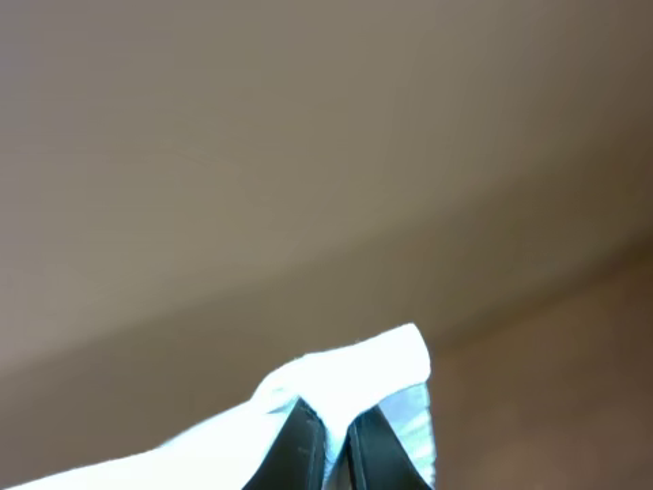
Q: camera to the spot at pixel x=448, y=90 distance pls
Tell me briefly.
A: 28.9 centimetres from the camera.
Q: The spot at pixel x=176, y=268 — depth? Tell me briefly.
A: I'd say 33.2 centimetres.
Q: Between the spot at pixel x=544, y=87 and the spot at pixel x=448, y=90, how far is it? Tell me briefly.
A: About 8.0 centimetres.
Q: Find the depth of the spot at pixel x=544, y=87. Tell me briefly.
A: Its depth is about 31.0 centimetres.
Q: the depth at the spot at pixel x=577, y=395? Tell me briefly.
A: Looks like 46.4 centimetres.
Q: Where along the depth axis is the spot at pixel x=192, y=57, counting from the camera? Tell me briefly.
A: 23.2 centimetres or so.
